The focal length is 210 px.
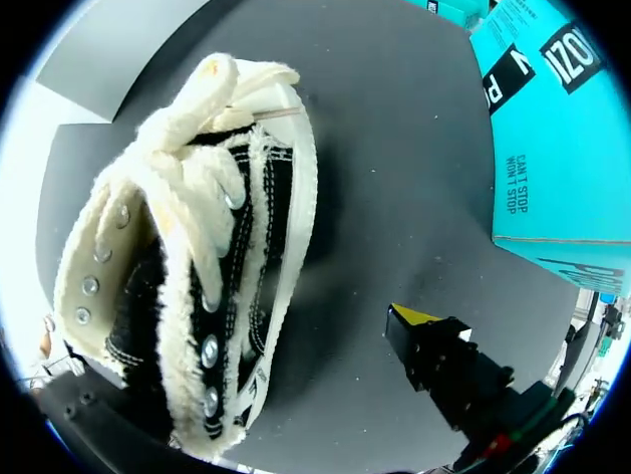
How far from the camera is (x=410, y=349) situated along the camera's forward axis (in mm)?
77

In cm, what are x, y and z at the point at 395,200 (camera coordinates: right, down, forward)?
(5.2, -2.4, 12.9)

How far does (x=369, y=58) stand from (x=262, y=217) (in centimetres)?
16.4

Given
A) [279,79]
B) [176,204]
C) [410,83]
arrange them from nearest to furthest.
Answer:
[176,204], [279,79], [410,83]

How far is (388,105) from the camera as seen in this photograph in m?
0.13

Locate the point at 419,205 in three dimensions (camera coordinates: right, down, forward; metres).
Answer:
(0.070, -0.021, 0.129)

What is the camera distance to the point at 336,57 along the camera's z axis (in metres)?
0.13

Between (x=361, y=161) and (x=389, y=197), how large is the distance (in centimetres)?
3.0

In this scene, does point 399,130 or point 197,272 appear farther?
point 399,130

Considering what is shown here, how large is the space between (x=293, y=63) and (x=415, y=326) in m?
0.19

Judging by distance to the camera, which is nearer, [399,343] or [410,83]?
[399,343]

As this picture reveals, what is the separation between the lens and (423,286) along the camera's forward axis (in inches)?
5.12

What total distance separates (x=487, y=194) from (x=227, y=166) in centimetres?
18.3

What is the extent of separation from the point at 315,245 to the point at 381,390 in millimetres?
130

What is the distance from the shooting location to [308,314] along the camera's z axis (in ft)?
0.43

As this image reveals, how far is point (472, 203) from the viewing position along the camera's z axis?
129 mm

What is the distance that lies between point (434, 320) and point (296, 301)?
83 millimetres

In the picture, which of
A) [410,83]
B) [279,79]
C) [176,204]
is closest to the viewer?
[176,204]

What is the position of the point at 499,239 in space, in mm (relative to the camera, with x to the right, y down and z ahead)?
(145, 3, 121)

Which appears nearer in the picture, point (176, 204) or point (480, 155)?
point (176, 204)

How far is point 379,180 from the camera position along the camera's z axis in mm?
128

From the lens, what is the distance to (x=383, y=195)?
0.13 m

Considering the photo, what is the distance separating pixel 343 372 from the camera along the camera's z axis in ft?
0.43
